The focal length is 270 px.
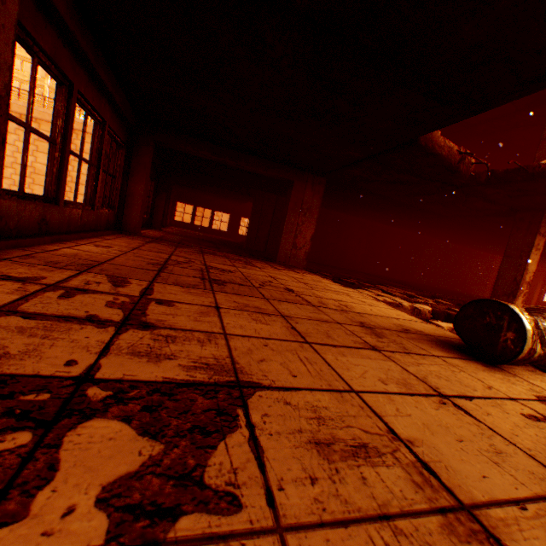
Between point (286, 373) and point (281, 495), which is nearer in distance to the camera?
point (281, 495)

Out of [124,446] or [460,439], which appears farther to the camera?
[460,439]

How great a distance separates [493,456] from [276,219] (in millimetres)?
12202

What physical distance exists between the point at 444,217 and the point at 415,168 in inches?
198

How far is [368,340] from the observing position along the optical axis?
2156 mm

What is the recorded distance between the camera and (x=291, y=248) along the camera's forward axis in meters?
7.93

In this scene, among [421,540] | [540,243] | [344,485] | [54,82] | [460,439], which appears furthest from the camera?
[54,82]

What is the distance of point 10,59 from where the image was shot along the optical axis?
82.6 inches

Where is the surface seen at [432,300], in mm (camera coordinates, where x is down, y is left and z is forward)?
(741, -4253, 7297)

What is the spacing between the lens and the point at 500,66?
2574mm

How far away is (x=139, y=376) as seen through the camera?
1.03m

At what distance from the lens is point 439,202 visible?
25.5ft

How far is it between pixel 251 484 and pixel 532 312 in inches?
118

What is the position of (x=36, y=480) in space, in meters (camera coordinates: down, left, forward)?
(0.45, 0.51, 0.59)

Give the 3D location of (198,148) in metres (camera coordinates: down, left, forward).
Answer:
(-3.12, 1.86, 6.80)

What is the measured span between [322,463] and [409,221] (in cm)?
1257

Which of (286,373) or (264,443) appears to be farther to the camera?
(286,373)

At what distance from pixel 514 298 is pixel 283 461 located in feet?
28.1

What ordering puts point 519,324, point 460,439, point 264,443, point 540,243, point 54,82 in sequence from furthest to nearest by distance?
point 54,82, point 540,243, point 519,324, point 460,439, point 264,443

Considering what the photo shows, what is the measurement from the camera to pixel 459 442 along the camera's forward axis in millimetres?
1063

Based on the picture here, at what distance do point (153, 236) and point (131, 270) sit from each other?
5.23m

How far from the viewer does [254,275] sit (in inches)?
175

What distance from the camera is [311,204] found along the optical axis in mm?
7867
